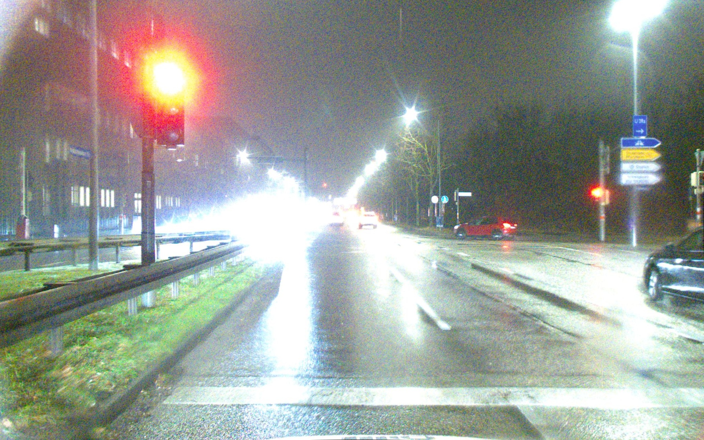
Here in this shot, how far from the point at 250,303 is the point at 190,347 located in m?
3.82

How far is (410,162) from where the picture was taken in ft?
188

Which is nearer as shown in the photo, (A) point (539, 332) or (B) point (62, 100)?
(A) point (539, 332)

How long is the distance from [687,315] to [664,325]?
101cm

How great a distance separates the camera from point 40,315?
441 centimetres

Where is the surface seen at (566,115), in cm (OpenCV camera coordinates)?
(1914, -880, 5424)

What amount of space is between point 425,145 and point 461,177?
13.1 meters

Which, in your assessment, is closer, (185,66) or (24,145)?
(185,66)

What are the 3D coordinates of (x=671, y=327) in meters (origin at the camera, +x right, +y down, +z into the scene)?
(4.41, 1.49, 8.31)

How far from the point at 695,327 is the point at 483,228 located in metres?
30.0

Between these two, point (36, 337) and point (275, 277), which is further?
point (275, 277)

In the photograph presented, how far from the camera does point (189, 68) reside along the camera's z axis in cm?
855

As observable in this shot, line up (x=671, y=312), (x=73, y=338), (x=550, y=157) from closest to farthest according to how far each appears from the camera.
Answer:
(x=73, y=338) < (x=671, y=312) < (x=550, y=157)

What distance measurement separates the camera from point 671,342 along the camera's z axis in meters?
7.40

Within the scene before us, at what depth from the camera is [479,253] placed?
2264 cm

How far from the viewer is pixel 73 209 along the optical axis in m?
52.8

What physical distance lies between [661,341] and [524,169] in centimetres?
5899

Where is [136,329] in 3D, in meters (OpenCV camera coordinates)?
(-2.50, 1.22, 6.70)

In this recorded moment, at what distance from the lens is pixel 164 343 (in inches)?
241

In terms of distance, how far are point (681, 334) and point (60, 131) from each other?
5246 cm

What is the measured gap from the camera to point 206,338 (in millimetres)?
7241

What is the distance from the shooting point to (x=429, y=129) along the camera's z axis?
5621 centimetres

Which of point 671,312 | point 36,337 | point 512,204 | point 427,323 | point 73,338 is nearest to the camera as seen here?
point 36,337
